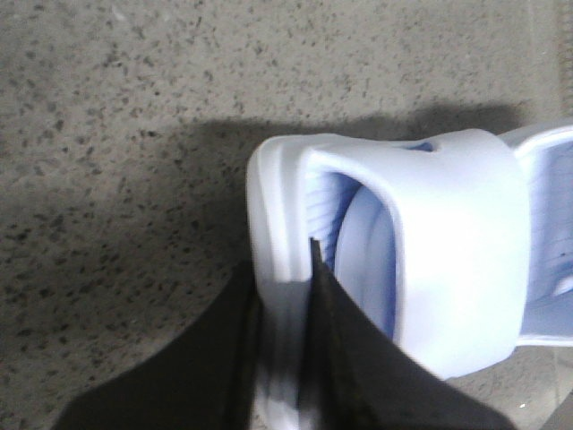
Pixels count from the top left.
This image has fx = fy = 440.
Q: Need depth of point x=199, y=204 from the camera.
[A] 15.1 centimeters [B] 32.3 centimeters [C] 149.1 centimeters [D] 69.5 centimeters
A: A
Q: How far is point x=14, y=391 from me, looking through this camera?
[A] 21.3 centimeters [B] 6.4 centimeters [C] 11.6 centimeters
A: C
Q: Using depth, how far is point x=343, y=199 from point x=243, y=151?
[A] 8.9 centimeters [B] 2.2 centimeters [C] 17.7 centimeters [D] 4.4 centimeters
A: D
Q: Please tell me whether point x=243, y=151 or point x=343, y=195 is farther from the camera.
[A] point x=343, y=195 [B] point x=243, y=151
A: B
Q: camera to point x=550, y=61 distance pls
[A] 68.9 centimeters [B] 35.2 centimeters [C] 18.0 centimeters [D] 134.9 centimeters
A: B
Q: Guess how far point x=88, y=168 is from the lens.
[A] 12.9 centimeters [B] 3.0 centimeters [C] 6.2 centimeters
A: A
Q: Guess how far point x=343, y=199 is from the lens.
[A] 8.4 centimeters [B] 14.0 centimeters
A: B
